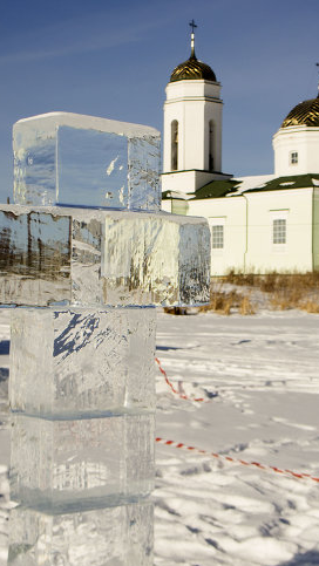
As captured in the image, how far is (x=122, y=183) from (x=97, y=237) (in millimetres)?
314

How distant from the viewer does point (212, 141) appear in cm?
4296

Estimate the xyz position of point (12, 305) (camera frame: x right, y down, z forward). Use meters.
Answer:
(-0.45, 0.07, 2.59)

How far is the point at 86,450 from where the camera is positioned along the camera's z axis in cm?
277

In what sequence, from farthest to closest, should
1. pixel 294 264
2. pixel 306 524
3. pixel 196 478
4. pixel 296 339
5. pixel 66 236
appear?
1. pixel 294 264
2. pixel 296 339
3. pixel 196 478
4. pixel 306 524
5. pixel 66 236

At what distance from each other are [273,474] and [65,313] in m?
3.02

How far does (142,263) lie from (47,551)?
970 mm

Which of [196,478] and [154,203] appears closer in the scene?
[154,203]

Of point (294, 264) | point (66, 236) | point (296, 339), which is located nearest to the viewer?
point (66, 236)

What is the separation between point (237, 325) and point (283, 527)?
15.3m

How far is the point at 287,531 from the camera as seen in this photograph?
4139mm

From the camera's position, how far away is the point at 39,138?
9.48 feet

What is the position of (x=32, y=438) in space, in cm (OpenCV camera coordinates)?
(-41, 51, 276)

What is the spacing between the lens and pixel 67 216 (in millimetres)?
2672

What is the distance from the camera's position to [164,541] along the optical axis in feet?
12.8

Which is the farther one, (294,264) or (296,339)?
(294,264)

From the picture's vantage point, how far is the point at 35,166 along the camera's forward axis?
2.88 metres

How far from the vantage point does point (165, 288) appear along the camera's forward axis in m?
2.78

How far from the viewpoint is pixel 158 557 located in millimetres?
3706

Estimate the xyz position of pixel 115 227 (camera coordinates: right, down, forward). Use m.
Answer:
(-0.14, -0.18, 2.73)

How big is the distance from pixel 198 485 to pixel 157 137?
2.66m

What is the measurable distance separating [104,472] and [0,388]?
200 inches

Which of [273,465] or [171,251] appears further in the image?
[273,465]
